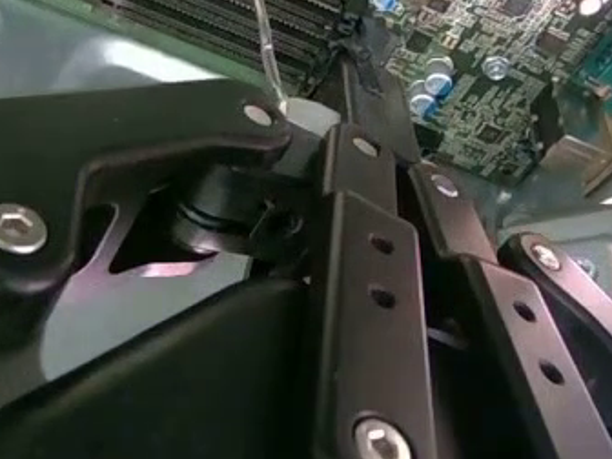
How far is the point at (113, 102) to the point at (523, 15), in mm? Answer: Looks like 140 millimetres.
For this image, is the camera closer to the point at (594, 110) or not, when compared with the point at (113, 102)? Write 1 for yes and 0 for no. Answer: 0
Checking: how far is the point at (571, 272) from my camera right now, in mm? Answer: Close to 123 millimetres.
From the camera, how far is the point at (523, 15), in mm? Answer: I'd estimate 199 millimetres.
